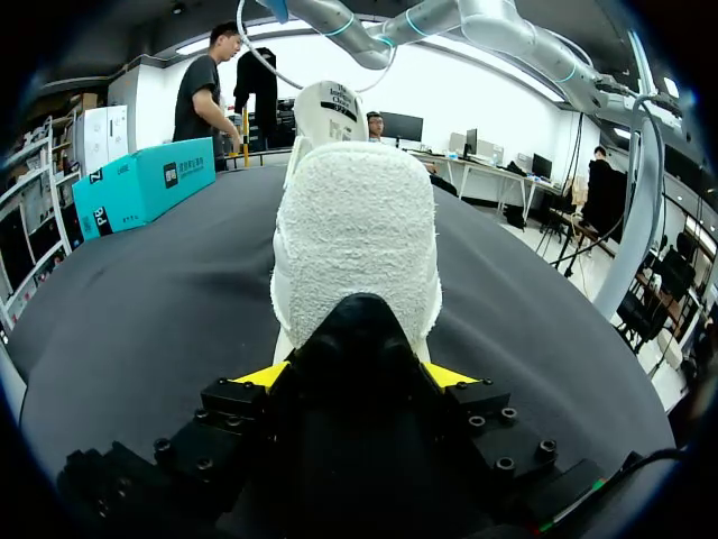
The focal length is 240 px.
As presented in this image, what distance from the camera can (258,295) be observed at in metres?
0.18

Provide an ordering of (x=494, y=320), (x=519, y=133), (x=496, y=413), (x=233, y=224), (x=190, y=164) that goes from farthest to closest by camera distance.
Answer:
1. (x=519, y=133)
2. (x=190, y=164)
3. (x=233, y=224)
4. (x=494, y=320)
5. (x=496, y=413)

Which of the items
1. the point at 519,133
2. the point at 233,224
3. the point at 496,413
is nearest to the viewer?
the point at 496,413

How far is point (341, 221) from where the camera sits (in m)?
0.07

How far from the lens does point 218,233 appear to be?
0.28 metres

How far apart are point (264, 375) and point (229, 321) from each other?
0.298ft

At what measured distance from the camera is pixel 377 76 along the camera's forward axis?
91.03 inches

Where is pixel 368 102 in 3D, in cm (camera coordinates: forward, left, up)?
(251.9, -14.9, 226.7)

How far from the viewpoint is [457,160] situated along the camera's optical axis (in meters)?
2.55

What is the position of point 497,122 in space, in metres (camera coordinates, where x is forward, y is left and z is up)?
(2.708, -2.240, 2.429)

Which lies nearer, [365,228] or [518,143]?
[365,228]

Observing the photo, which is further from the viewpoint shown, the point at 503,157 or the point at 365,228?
the point at 503,157

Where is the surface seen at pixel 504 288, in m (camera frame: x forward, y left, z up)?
(0.209, -0.150, -0.013)

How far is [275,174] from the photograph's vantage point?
0.67m

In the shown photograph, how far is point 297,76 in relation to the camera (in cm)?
219.8

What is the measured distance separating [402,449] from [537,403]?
0.10 meters

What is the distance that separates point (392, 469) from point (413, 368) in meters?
0.05

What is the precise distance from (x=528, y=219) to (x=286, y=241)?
4.62 metres

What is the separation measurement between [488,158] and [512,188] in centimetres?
74.0

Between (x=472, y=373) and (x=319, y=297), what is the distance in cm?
11.2

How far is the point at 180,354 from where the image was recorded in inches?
4.80

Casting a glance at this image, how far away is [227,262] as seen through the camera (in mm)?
222

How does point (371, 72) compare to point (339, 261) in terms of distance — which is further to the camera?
point (371, 72)
